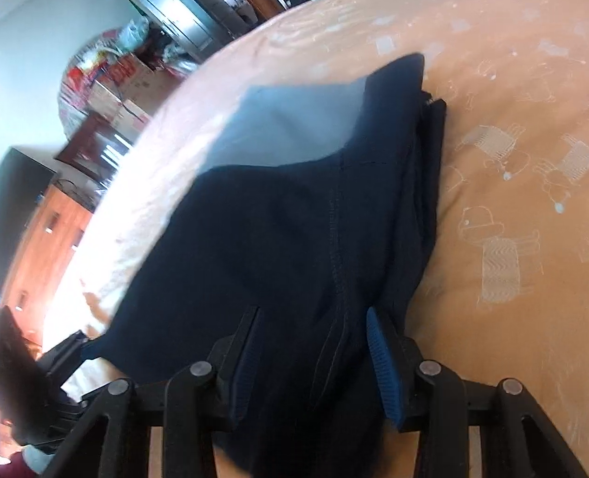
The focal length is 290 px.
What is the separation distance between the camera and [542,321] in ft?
0.316

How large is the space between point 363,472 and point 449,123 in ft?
0.816

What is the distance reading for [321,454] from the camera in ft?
0.377

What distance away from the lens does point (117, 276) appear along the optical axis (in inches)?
17.61

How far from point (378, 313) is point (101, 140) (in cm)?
211.5

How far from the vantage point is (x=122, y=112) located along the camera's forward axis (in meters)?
1.470

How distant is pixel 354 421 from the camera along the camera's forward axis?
0.118 meters

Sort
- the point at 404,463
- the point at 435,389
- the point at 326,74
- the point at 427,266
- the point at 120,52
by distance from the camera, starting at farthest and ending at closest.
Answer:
the point at 120,52 > the point at 326,74 > the point at 427,266 > the point at 404,463 > the point at 435,389

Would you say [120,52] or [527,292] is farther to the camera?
[120,52]

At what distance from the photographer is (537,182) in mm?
125

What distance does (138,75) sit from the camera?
150.3 cm

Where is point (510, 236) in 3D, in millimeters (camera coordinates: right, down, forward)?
(119, -2, 125)

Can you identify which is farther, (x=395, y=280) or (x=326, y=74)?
(x=326, y=74)

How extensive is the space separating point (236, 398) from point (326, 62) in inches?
18.37

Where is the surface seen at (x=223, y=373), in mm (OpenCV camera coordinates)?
(-21, 39, 76)

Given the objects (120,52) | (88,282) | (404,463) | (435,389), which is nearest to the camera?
(435,389)

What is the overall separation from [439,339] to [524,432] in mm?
89

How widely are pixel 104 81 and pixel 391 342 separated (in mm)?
2061

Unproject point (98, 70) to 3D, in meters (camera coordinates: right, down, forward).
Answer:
(-1.320, -1.118, 1.307)

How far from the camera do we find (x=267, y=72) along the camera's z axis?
529 mm

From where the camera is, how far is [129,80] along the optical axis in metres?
1.448

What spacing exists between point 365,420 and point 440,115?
21.6cm

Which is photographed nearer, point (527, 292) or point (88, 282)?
point (527, 292)
